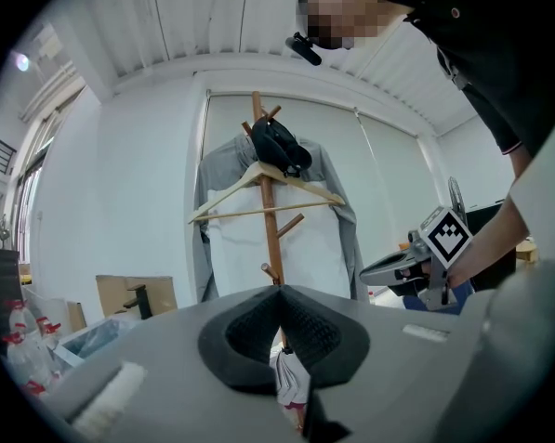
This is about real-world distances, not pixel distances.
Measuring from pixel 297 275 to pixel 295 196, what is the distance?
0.776ft

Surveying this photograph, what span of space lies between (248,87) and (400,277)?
1.769 metres

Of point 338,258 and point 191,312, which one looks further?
point 338,258

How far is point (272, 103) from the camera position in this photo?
117.5 centimetres

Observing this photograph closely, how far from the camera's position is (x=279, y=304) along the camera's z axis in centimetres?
10.1

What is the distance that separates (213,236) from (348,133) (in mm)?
1723

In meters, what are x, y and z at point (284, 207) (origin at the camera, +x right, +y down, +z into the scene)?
(0.017, -0.037, 0.367)

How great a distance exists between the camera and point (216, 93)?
1.034 metres

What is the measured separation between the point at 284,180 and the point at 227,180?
19.1 cm

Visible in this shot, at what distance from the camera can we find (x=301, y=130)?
46.63 inches

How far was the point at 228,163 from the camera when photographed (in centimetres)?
43.8

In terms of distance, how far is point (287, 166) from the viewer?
34.8cm

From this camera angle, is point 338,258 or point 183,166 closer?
point 338,258

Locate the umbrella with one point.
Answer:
[291, 384]

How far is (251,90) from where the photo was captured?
1.095 meters

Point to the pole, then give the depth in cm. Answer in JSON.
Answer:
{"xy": [268, 223], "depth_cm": 38.0}

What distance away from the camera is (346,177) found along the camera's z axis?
120.2cm

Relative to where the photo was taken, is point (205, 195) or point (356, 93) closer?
point (205, 195)

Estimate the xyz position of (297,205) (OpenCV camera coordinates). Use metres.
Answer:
(0.055, -0.042, 0.370)
